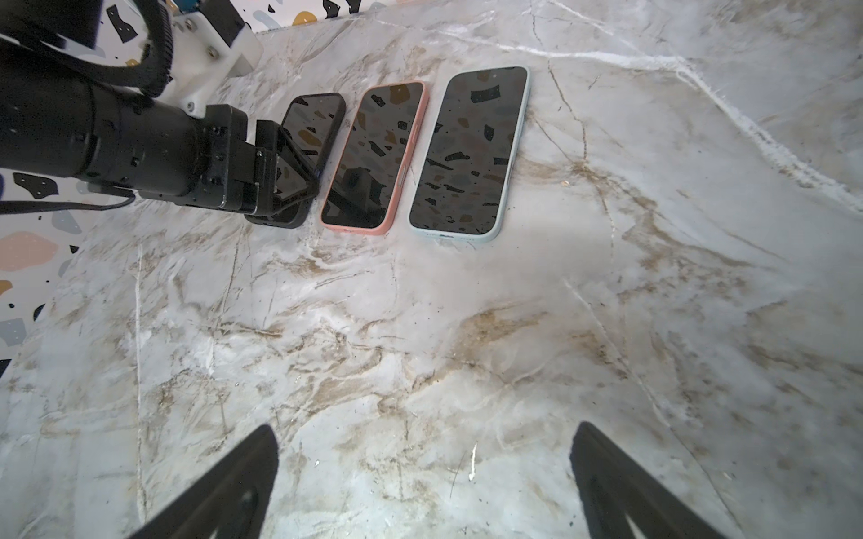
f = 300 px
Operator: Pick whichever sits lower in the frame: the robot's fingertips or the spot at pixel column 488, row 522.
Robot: the spot at pixel column 488, row 522
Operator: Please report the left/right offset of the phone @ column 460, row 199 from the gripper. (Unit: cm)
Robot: right by 2.9 centimeters
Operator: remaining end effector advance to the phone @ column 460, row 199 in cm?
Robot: 16.5 centimeters
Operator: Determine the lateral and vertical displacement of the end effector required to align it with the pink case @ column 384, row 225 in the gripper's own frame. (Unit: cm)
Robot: left by 3.1 centimeters, then up by 0.3 centimeters
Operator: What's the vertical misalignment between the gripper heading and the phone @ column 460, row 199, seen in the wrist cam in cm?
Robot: up by 2.7 centimeters
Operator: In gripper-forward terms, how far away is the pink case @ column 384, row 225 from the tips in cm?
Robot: 17.8 centimeters
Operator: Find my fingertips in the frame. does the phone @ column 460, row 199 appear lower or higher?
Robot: higher
